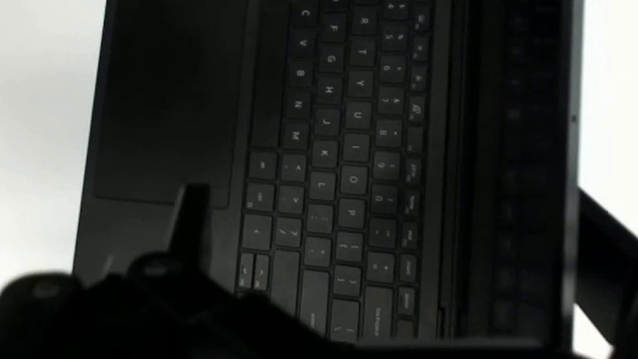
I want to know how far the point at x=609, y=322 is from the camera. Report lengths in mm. 139 mm
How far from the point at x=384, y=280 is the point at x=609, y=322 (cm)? 20 cm
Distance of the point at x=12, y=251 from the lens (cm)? 39 cm
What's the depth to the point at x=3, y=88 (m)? 0.40 m
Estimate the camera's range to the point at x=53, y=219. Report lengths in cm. 39 cm
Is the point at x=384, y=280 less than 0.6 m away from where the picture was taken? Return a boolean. true
